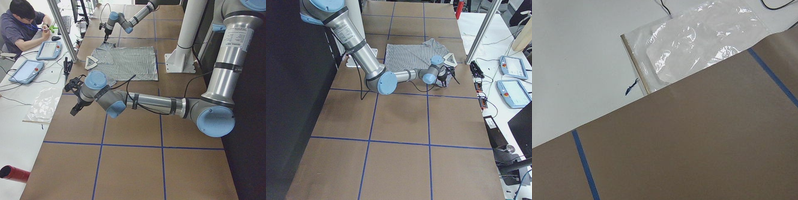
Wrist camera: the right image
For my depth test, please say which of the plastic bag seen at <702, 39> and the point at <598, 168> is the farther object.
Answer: plastic bag seen at <702, 39>
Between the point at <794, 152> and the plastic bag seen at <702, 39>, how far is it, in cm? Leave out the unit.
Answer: 41.6
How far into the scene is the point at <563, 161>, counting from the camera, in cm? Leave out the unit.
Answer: 52.2
